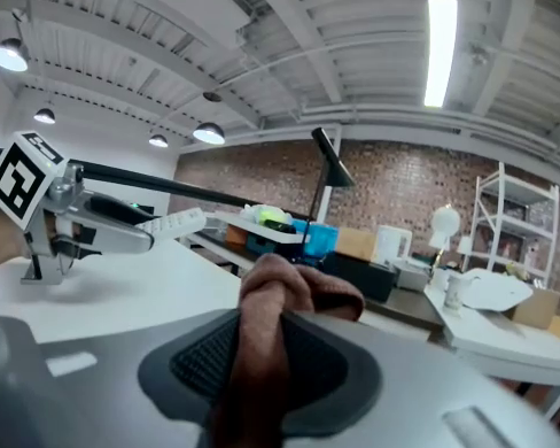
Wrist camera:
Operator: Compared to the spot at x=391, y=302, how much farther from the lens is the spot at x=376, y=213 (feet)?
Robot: 6.3
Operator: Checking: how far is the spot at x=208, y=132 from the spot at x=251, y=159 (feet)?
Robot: 4.6
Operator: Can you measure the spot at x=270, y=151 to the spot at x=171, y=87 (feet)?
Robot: 8.1
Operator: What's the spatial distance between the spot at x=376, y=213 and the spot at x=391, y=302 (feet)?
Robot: 7.3
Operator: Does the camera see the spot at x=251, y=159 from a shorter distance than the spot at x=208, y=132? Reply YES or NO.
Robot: NO.
